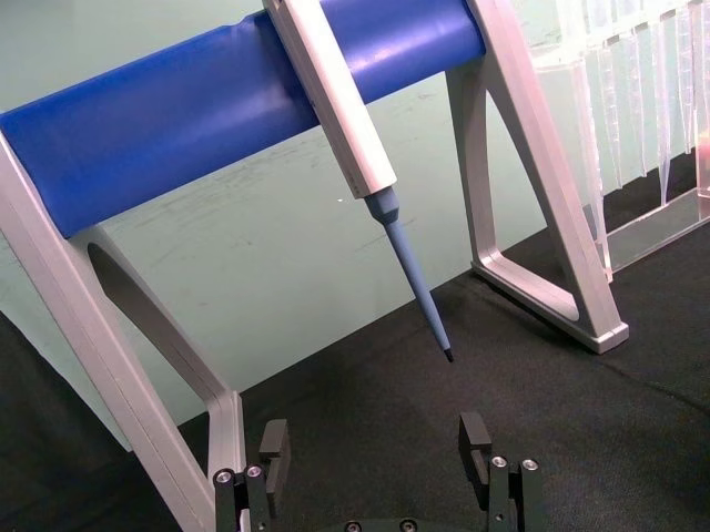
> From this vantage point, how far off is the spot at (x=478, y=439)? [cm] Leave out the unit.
16.1
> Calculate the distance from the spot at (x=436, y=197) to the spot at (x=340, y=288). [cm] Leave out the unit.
22.8
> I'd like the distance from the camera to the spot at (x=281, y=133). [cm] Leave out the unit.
24.4
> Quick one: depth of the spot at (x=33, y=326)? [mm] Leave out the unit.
587
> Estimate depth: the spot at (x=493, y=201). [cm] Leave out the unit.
79.7
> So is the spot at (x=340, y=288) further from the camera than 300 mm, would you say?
Yes
